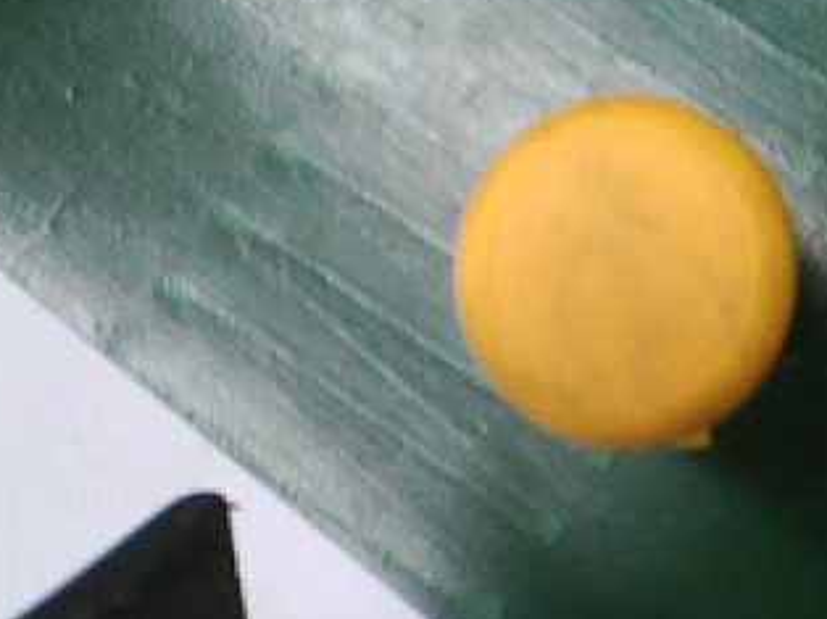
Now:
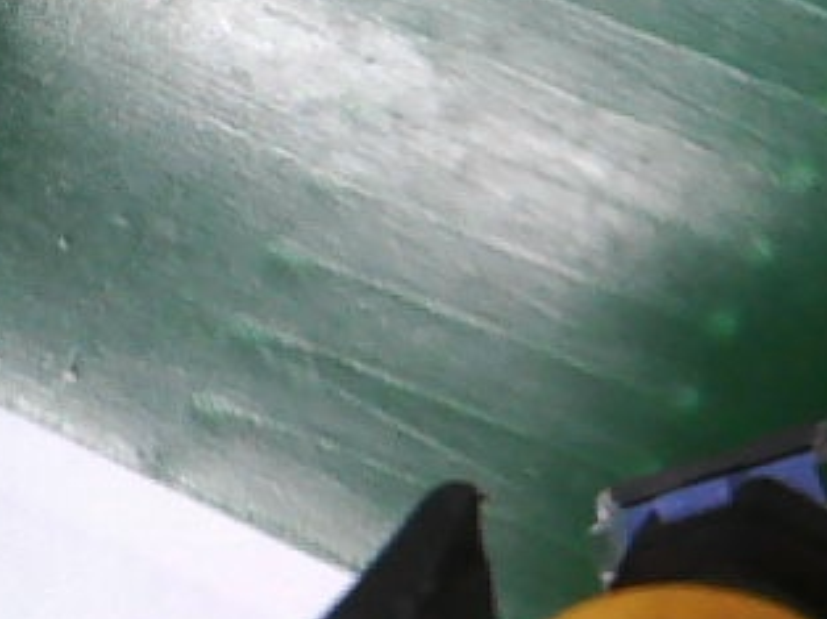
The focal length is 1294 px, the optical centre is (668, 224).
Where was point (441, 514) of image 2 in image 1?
on the gripper
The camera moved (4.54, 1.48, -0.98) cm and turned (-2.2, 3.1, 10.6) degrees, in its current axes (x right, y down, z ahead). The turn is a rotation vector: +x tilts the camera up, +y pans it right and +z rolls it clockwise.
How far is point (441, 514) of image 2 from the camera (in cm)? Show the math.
Same point in image 1: it moves with the camera, so can't triangulate
Depth by eye: about 10.6 cm
